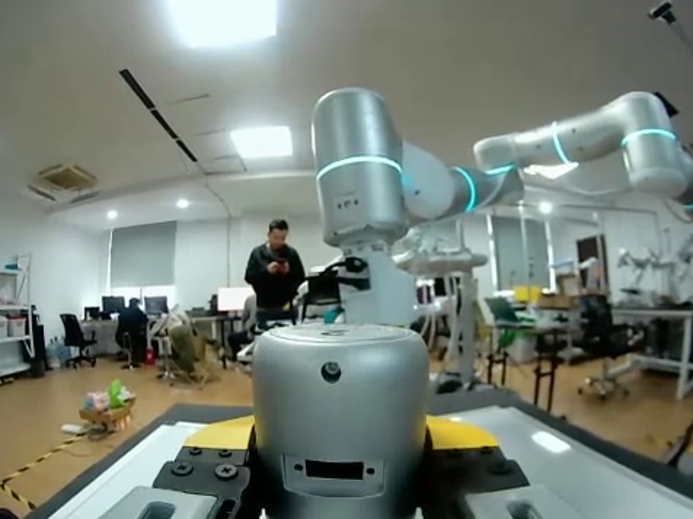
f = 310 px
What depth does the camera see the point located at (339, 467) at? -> 6 centimetres.
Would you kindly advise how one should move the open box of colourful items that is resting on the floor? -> Support it from underneath with both hands and keep it level so the items piled in it don't spill out.
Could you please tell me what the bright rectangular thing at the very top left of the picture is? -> A ceiling light panel.
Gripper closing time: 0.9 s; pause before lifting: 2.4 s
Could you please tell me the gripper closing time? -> 0.9 s
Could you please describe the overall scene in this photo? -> This is a bright indoor workspace that looks like a robotics lab or office, with desks, monitors, chairs and equipment around a wooden-toned floor. Silver robot arm parts with glowing blue-green rings fill the foreground and the upper right. A person in dark clothing stands in the background looking down at something in their hands.
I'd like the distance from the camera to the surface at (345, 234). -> 32 centimetres.
